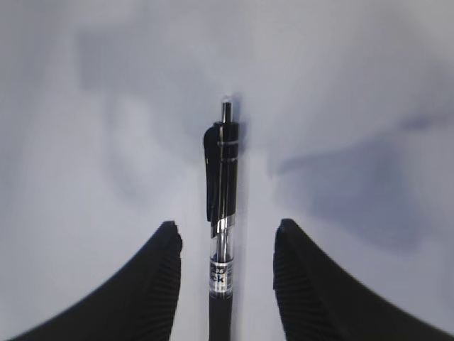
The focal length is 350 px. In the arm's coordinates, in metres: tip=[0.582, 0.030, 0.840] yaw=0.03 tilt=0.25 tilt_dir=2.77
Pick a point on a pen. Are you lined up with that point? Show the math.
Pen: at (221, 136)
Spot straight below the gripper: (245, 179)
Offset right in the picture ≈ -0.010 m
Offset up in the picture ≈ 0.022 m
Picture right, in the arm's axes = (cos(yaw), sin(yaw)) = (cos(0.03), sin(0.03)) = (1.000, 0.030)
Picture up, in the arm's axes = (-sin(yaw), cos(yaw)) = (-0.030, 1.000)
Move = offset right * picture right + offset up * picture up = -0.010 * (1.000, 0.030) + 0.022 * (-0.030, 1.000) = (-0.011, 0.022) m
New position = tip + move = (0.582, 0.030) + (-0.011, 0.022) = (0.571, 0.052) m
Distance to move = sqrt((-0.011)^2 + 0.022^2) = 0.025 m
Lined up (within 0.02 m)? 0.025 >= 0.02, so no
